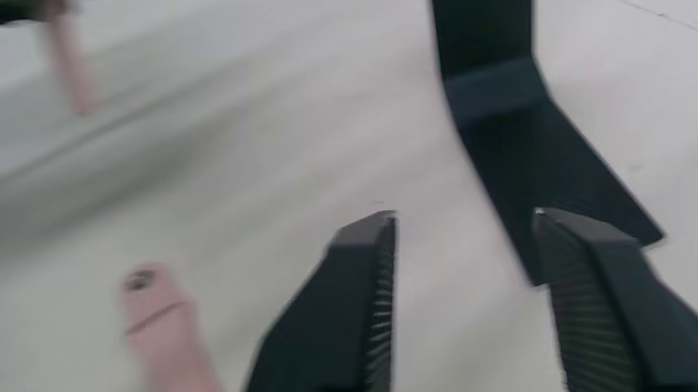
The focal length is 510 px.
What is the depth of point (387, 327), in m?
0.07
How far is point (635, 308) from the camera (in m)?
0.07
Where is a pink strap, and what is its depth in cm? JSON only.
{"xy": [165, 349], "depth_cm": 17.1}
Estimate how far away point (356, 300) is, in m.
0.07
